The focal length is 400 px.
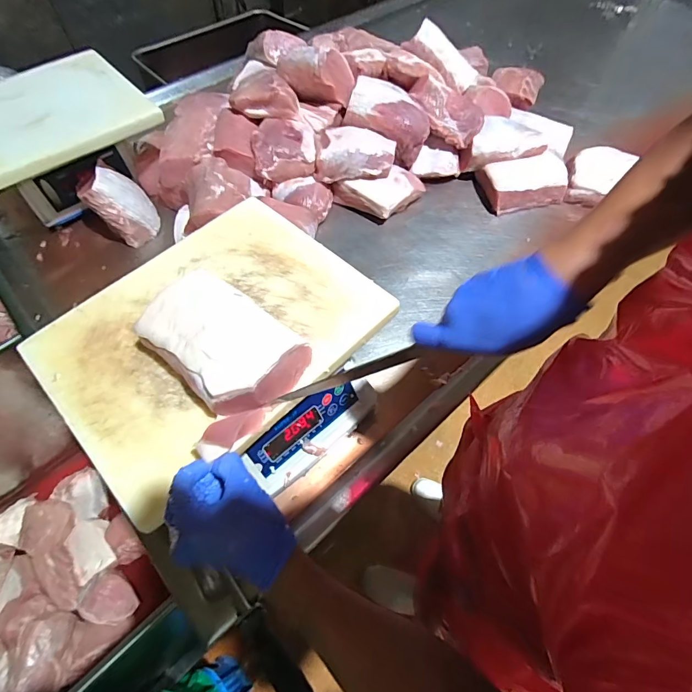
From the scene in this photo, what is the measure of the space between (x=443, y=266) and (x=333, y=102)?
44.3 centimetres

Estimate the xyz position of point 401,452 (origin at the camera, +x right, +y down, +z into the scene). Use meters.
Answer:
(0.080, 0.153, 0.574)

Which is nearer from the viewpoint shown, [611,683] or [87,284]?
[611,683]

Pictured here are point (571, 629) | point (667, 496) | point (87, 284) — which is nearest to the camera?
point (667, 496)

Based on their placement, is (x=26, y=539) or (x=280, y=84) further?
(x=26, y=539)

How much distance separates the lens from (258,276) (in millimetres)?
545

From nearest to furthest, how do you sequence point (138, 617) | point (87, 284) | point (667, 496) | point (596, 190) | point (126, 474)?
point (667, 496) → point (126, 474) → point (87, 284) → point (596, 190) → point (138, 617)

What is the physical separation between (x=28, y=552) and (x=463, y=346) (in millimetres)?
1319

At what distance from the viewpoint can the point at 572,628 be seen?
17.2cm

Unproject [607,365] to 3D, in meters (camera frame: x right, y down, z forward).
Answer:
(0.150, 0.011, 0.230)

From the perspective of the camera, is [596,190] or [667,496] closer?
[667,496]

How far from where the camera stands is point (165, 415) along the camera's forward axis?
0.445 m

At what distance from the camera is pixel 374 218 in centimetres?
84.5

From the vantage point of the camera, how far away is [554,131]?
925 millimetres

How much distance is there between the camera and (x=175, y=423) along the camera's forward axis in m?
0.440

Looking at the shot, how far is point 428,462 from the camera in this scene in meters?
1.441

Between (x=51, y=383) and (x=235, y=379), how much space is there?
0.248 metres

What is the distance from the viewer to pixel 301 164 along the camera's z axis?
808 millimetres

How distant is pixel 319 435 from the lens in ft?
1.805

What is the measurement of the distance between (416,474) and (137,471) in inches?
45.37

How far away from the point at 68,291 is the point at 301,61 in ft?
2.157

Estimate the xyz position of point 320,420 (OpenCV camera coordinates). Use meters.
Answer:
(-0.034, 0.102, 0.547)

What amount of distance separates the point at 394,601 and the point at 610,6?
2682 mm
